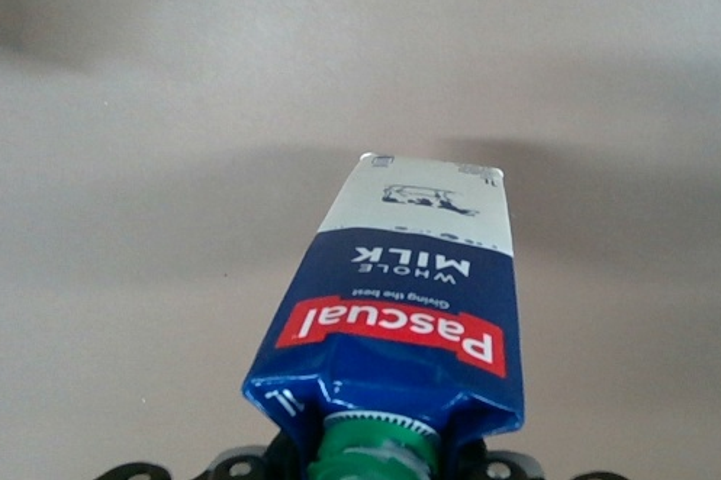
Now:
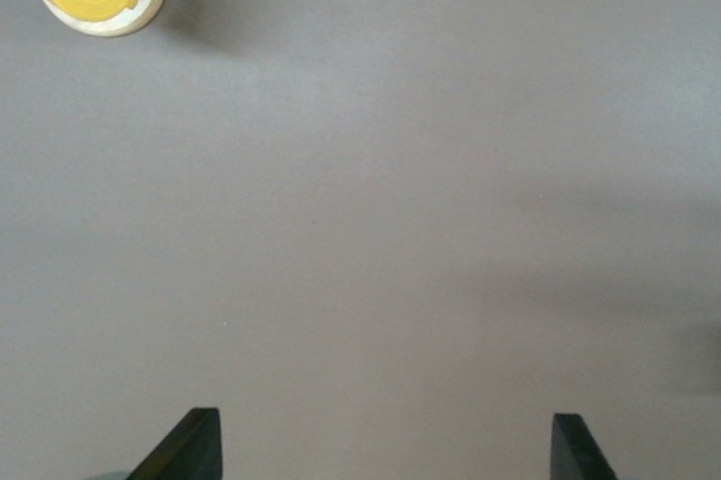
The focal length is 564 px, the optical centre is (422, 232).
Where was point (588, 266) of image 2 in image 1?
[587, 299]
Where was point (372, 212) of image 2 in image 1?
[296, 256]
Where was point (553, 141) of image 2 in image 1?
[524, 141]
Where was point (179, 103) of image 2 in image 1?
[27, 143]
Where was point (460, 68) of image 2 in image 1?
[384, 55]
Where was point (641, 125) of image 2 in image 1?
[648, 106]
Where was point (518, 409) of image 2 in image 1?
hidden
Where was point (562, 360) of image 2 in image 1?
[563, 415]
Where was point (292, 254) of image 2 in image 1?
[206, 315]
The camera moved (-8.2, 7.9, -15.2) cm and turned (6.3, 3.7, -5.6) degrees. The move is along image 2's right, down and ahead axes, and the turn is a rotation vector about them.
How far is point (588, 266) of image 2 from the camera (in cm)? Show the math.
In image 1: (587, 299)
Lens distortion: small
Without the rotation = (587, 299) rotated by (-6.3, -3.7, 5.6) degrees = (541, 376)
Shift in y = 376 - 266 = 110 px
Pixels from centre = 376 - 232 = 144 px
Depth = (focal length * move down - pixels from centre * move ahead) / shift = (564 * 7.9 - 144 * (-15.2)) / 110 = (4455.6 - (-2188.8)) / 110 = 6644.4 / 110 = 60.4 cm
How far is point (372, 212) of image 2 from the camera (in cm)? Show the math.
In image 1: (296, 256)
Lens distortion: small
Without the rotation = (296, 256) rotated by (-6.3, -3.7, 5.6) degrees = (251, 305)
Shift in x = 251 - 372 = -121 px
Pixels from centre = 251 - 422 = -171 px
Depth = (focal length * move right - pixels from centre * move ahead) / shift = (564 * (-8.2) - (-171) * (-15.2)) / (-121) = (-4624.8 - 2599.2) / (-121) = -7224 / (-121) = 59.7 cm
